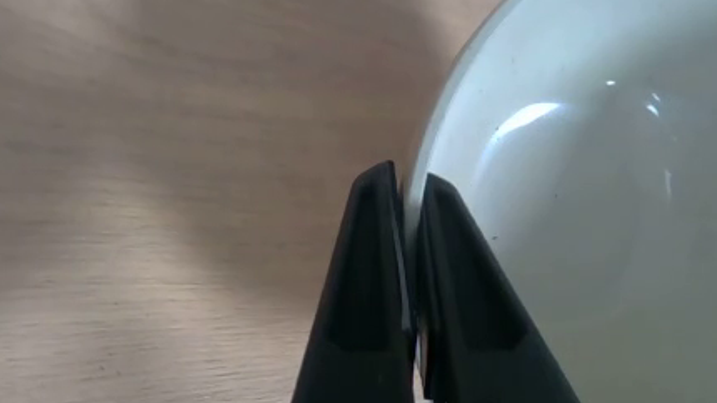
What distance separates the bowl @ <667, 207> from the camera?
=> 162 millimetres, roughly.
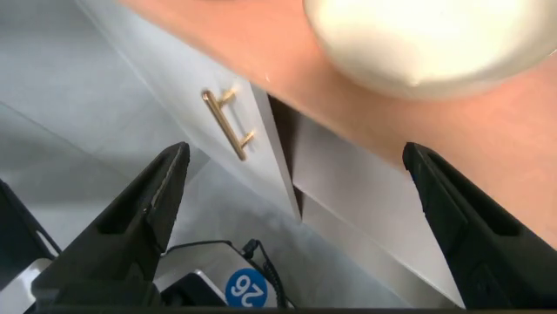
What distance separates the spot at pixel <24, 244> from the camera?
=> 387 millimetres, roughly.
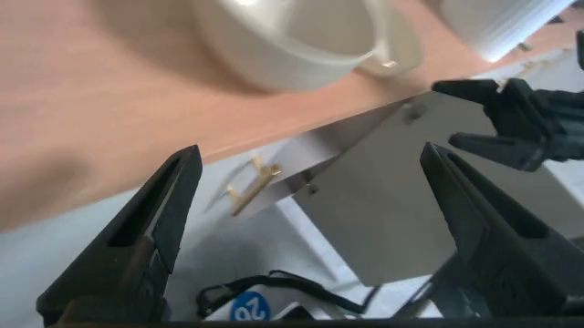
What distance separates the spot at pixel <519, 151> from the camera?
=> 266 millimetres, roughly.
